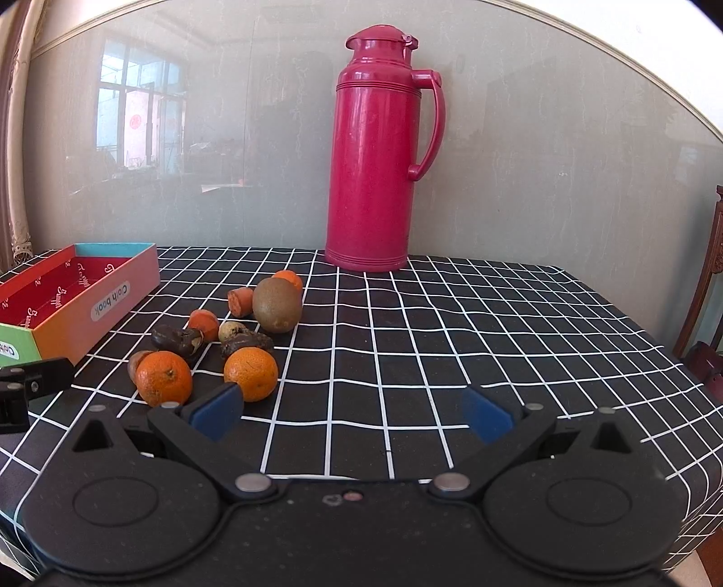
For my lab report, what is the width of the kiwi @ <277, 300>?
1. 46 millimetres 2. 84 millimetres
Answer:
1
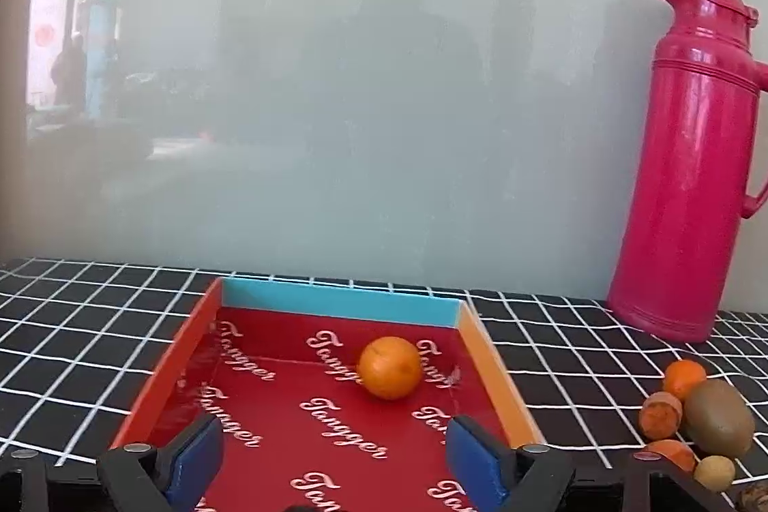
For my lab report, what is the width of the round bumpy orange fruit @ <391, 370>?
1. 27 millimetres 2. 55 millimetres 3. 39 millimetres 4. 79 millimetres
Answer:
3
